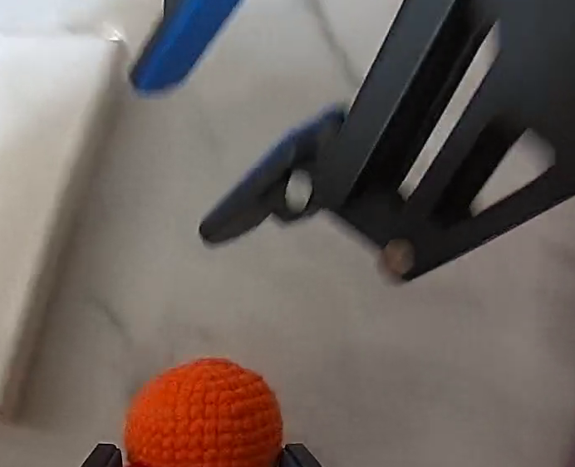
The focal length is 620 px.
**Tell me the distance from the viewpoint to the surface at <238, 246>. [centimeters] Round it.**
Approx. 21 cm.

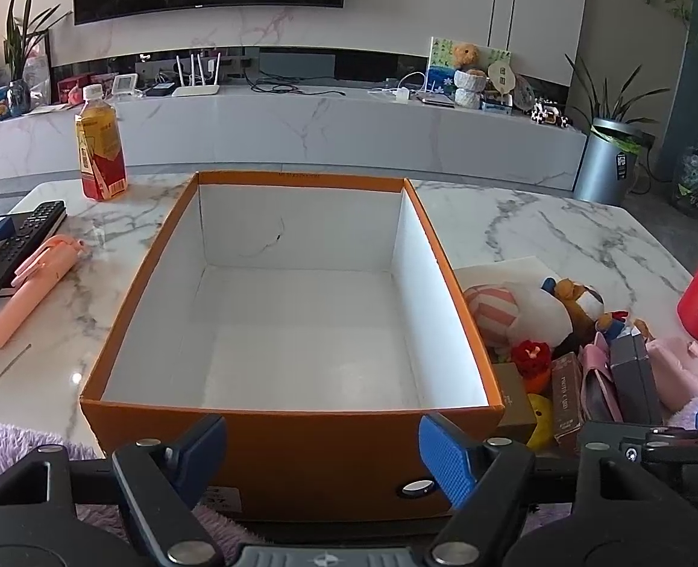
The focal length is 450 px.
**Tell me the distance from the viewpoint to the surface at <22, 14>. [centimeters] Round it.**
Approx. 142 cm.

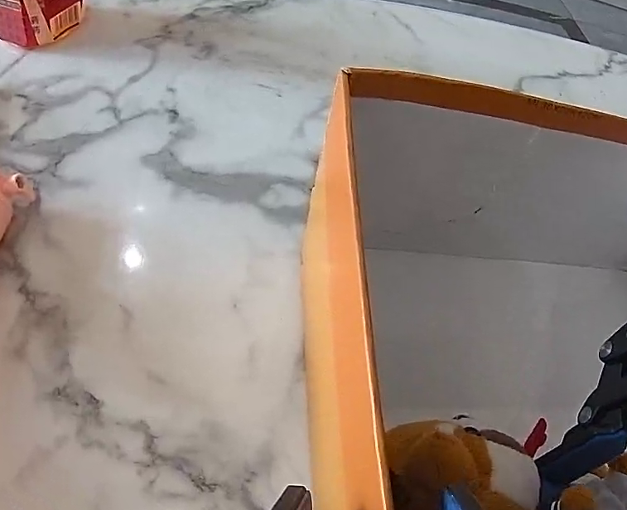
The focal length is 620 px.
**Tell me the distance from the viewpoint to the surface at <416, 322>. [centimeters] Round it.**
Approx. 31 cm.

